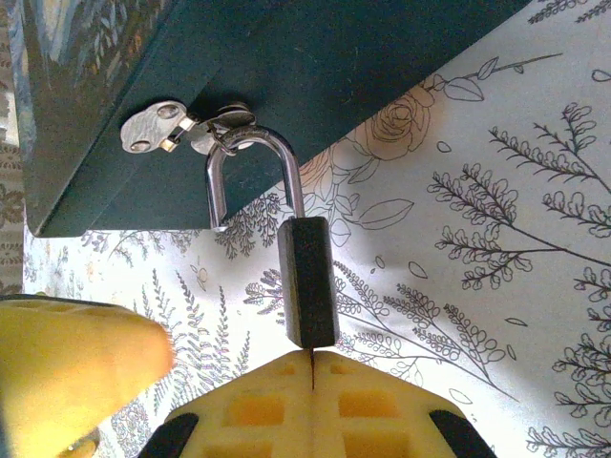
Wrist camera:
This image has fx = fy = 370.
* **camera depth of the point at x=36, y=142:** 12.6 cm.
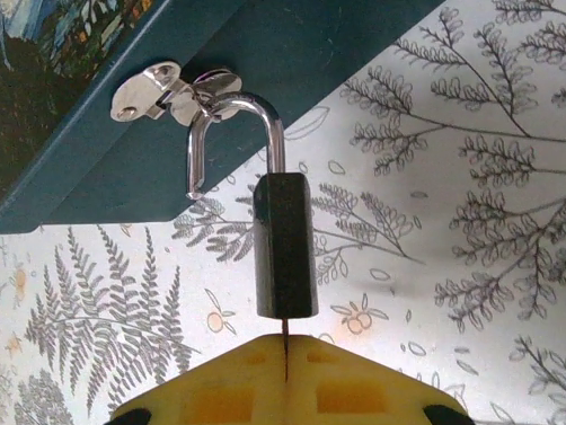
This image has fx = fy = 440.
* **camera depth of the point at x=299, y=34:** 11.2 cm.
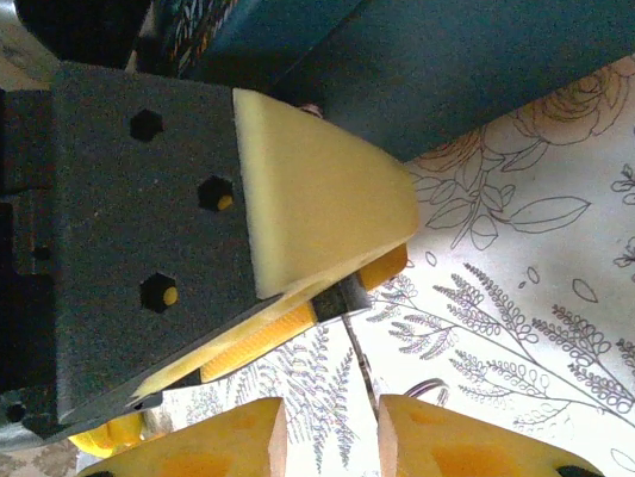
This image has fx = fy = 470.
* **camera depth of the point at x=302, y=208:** 7.4 cm.
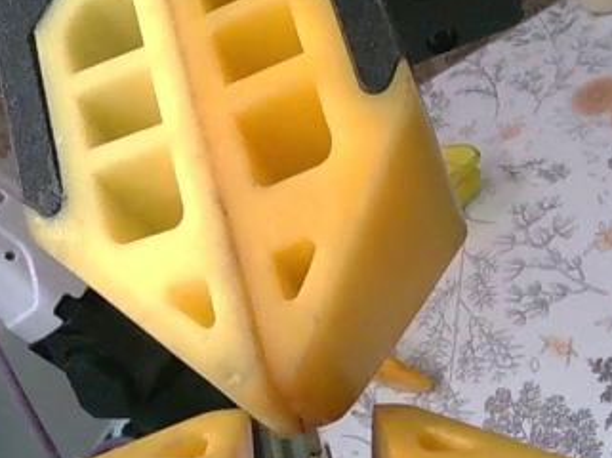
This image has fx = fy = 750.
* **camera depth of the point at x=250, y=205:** 8.4 cm.
